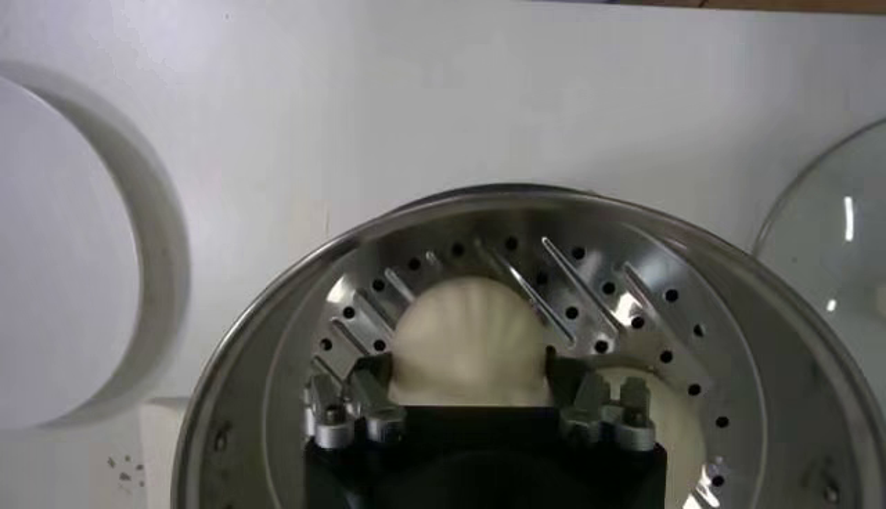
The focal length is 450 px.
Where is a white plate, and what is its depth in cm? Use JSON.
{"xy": [69, 252], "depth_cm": 40.5}
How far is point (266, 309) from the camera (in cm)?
17.9
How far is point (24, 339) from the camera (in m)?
0.425
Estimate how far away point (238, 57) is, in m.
0.370
